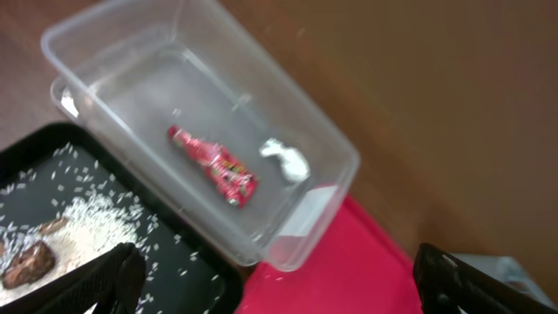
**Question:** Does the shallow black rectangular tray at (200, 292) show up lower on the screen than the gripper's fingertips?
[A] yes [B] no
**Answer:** A

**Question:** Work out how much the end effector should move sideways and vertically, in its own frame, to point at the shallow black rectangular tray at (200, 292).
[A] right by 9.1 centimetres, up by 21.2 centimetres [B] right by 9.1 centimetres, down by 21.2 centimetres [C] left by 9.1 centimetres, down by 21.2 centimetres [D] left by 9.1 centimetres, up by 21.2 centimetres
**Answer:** C

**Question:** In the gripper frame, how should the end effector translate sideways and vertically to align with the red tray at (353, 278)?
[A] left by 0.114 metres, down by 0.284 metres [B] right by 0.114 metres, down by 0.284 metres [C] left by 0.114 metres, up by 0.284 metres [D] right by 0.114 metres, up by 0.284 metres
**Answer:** B

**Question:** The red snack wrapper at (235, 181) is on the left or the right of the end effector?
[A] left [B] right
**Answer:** A

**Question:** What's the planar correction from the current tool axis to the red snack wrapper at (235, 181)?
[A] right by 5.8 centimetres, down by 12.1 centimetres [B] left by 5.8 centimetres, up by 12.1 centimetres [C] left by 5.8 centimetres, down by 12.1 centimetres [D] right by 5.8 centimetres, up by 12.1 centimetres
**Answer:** C

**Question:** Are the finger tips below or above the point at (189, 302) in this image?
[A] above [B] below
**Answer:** A

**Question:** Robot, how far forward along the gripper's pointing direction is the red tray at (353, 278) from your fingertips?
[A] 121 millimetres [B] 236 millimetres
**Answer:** B

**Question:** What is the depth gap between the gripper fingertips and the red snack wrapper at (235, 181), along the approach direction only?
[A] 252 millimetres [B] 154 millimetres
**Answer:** A

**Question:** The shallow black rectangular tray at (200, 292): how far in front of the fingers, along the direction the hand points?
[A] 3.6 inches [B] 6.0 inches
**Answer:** B

